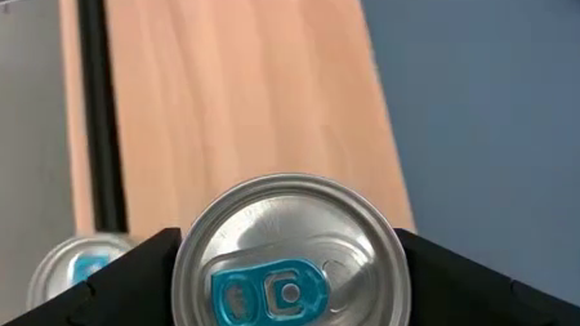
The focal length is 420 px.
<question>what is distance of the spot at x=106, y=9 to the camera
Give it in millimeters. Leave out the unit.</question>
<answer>335</answer>
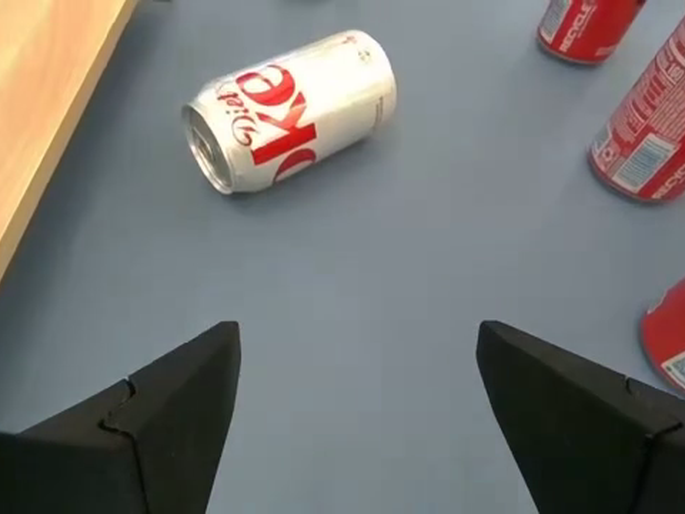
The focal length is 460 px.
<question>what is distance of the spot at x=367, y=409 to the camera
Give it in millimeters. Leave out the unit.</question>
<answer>217</answer>
